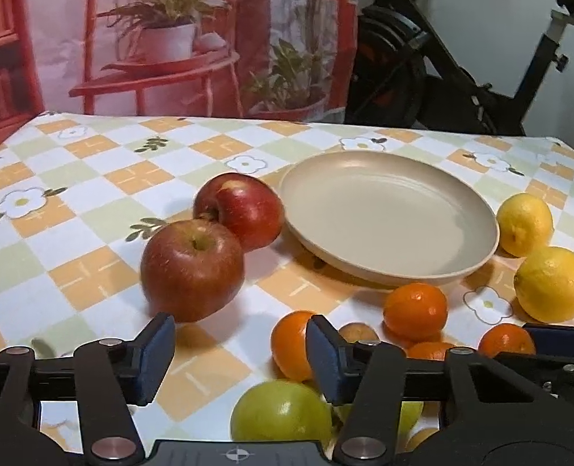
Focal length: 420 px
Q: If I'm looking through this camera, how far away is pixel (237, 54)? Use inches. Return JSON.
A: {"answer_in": 40.9}
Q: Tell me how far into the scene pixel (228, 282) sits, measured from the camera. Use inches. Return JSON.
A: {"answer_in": 9.9}
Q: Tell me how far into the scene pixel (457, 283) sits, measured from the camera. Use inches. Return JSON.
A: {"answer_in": 12.6}
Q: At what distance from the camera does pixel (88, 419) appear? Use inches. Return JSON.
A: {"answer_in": 2.6}
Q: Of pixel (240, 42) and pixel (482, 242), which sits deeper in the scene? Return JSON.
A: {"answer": "pixel (240, 42)"}
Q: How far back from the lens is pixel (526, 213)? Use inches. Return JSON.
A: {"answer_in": 12.8}
